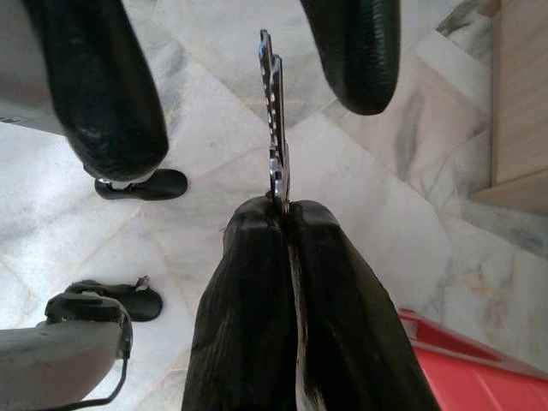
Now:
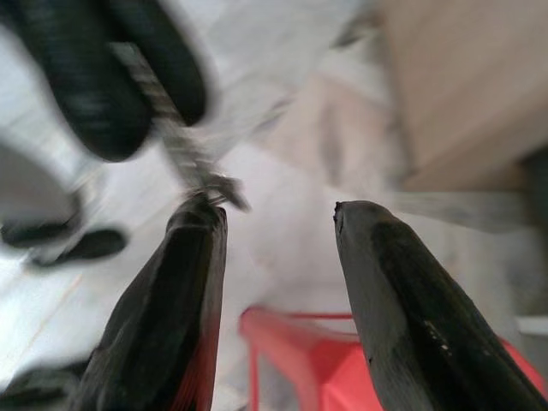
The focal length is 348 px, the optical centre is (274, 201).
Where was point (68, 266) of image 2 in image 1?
[132, 198]
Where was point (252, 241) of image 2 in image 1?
hidden
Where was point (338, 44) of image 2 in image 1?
[446, 27]
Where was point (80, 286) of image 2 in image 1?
[139, 219]
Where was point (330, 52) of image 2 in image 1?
[433, 35]
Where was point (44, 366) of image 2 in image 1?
[96, 282]
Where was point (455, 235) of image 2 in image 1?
[519, 261]
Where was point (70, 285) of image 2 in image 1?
[130, 216]
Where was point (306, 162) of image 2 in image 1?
[379, 148]
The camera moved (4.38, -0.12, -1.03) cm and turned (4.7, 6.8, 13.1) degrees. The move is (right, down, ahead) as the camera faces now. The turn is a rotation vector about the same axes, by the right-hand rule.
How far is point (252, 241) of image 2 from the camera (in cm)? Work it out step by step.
In image 1: hidden, so can't triangulate
Depth by eye ≈ 83.3 cm
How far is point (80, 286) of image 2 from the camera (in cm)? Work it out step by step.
In image 1: (139, 219)
Lens distortion: small
Corrected for the turn = (139, 219) rotated by (-4.7, -6.8, -13.1) degrees = (99, 287)
Disparity in x = 99 − 80 = 19 px
Pixels from centre = 99 − 274 = -175 px
Depth = (focal length × move right − pixels from centre × move ahead) ÷ disparity = (348 × 4.38 − (-175) × (-1.03)) ÷ 19 = (1524.24 − 180.25) ÷ 19 = 1343.99 ÷ 19 = 70.7 cm
